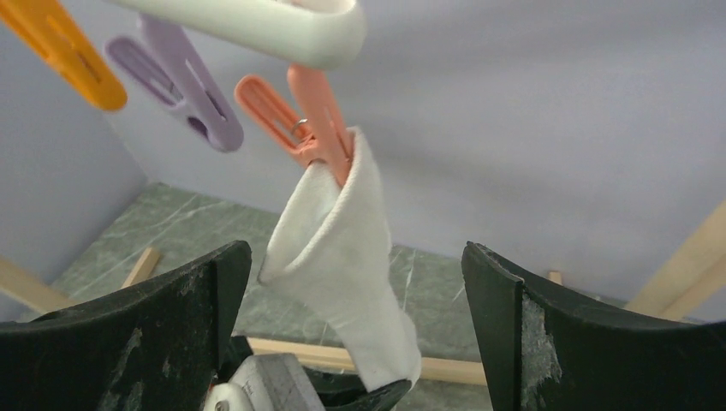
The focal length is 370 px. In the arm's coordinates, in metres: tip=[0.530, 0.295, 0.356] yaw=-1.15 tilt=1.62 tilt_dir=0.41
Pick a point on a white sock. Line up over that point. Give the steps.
White sock: at (356, 297)
Spot straight below the gripper: (392, 375)
Error right in the image ≈ -0.008 m
Error up in the image ≈ 0.005 m
Image right, in the arm's axes = (cos(yaw), sin(yaw)) = (cos(-1.15), sin(-1.15)) = (0.408, -0.913)
Image up, in the arm's axes = (-sin(yaw), cos(yaw)) = (0.913, 0.408)
Move = error right · image right + error up · image up = -0.008 · (0.408, -0.913) + 0.005 · (0.913, 0.408) = (0.001, 0.009) m
New position = tip + move = (0.530, 0.295) + (0.001, 0.009) = (0.531, 0.304) m
Distance to move = √(0.001² + 0.009²) = 0.009 m
Already lined up (within 0.02 m)? 0.009 < 0.02, so yes
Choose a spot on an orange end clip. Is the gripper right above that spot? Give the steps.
Orange end clip: at (38, 20)
Spot straight below the gripper: (392, 375)
Error right in the image ≈ -0.102 m
Error up in the image ≈ 0.051 m
Image right, in the arm's axes = (cos(yaw), sin(yaw)) = (cos(-1.15), sin(-1.15)) = (0.408, -0.913)
Image up, in the arm's axes = (-sin(yaw), cos(yaw)) = (0.913, 0.408)
Move = error right · image right + error up · image up = -0.102 · (0.408, -0.913) + 0.051 · (0.913, 0.408) = (0.005, 0.114) m
New position = tip + move = (0.530, 0.295) + (0.005, 0.114) = (0.535, 0.409) m
Distance to move = √(0.005² + 0.114²) = 0.114 m
Lined up (within 0.02 m)? 0.114 ≥ 0.02, so no
